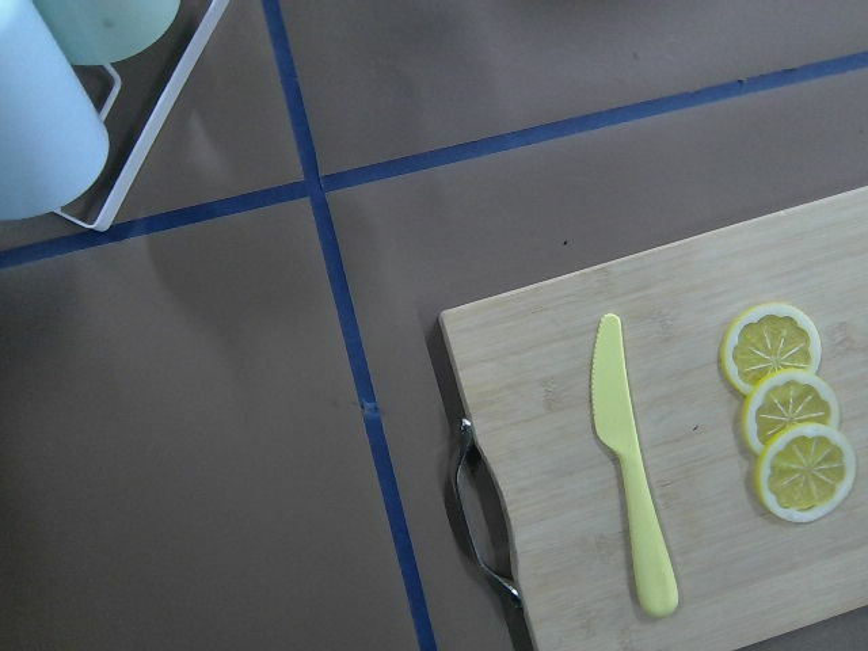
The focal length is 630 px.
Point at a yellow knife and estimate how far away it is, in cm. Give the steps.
Location: (610, 389)
Opposite edges: (598, 330), (659, 616)
Span in pixels = √((659 − 598)² + (616 − 330)²) = 292 px
Physical span ≈ 17.0 cm
Distance = focal length × physical span / span in pixels = 630 × 17.0 / 292 = 36.7 cm
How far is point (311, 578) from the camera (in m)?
0.366
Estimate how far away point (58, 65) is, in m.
0.245
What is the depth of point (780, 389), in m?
0.365
